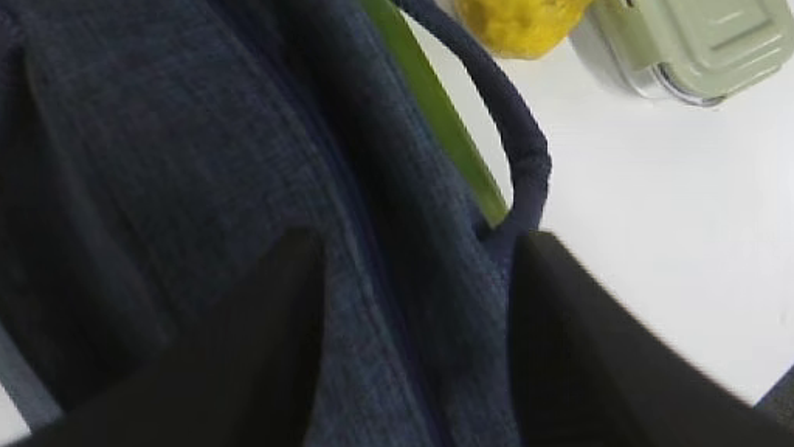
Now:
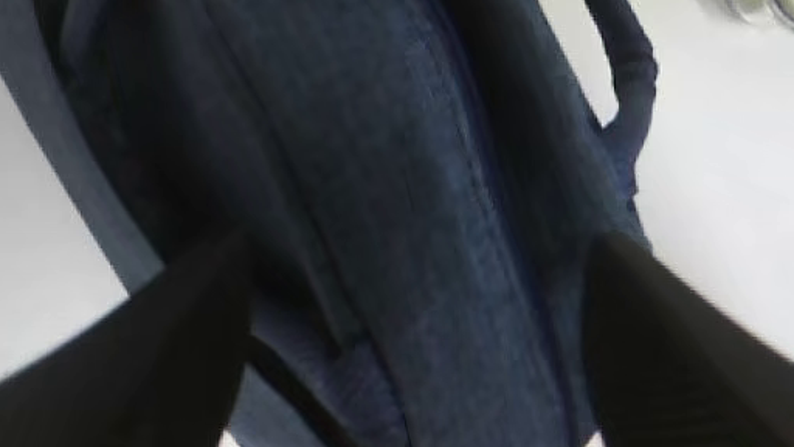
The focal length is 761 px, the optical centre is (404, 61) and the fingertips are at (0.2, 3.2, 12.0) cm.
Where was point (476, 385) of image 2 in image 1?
out of view
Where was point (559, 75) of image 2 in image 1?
[441, 186]
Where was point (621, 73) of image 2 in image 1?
[517, 170]
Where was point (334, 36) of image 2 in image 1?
[218, 168]
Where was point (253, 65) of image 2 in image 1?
[134, 207]
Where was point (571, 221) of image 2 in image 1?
[462, 332]
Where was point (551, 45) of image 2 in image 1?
[433, 158]
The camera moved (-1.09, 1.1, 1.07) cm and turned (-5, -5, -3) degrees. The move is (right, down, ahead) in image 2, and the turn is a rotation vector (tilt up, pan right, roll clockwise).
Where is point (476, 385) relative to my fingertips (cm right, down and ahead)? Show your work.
In image 1: out of view, so can't triangulate
Estimated depth ≈ 14.8 cm
Right of the camera = (x - centre x) · depth / focal length = (476 - 404) · 14.8 / 761 = 1.4 cm
Down from the camera = (y - centre y) · depth / focal length = (385 - 61) · 14.8 / 761 = 6.3 cm
Offset = (right, down, depth) - fingertips = (1.4, 6.3, 14.8) - (0.2, 3.2, 12.0) = (1.2, 3.1, 2.8) cm
If I closed now, would that point be between the fingertips? no
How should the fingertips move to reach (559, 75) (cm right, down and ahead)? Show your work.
In image 1: (441, 186)
Lens distortion: small
With the camera's turn undone = (441, 186) rotated by (5, 5, 3) degrees = (502, 123)
Shift in x = 502 - 559 = -57 px
Pixels from centre = 502 - 404 = 98 px
Depth = (focal length · move right - pixels from centre · move ahead) / shift = (761 · (-1.09) - 98 · 1.07) / (-57) = (-829.49 - 104.86) / (-57) = -934.35 / (-57) = 16.4 cm
Right of the camera = (x - centre x) · depth / focal length = (559 - 404) · 16.4 / 761 = 3.3 cm
Down from the camera = (y - centre y) · depth / focal length = (75 - 61) · 16.4 / 761 = 0.3 cm
Offset = (right, down, depth) - fingertips = (3.3, 0.3, 16.4) - (0.2, 3.2, 12.0) = (3.1, -2.9, 4.4) cm
If I closed now, would that point be between the fingertips? no
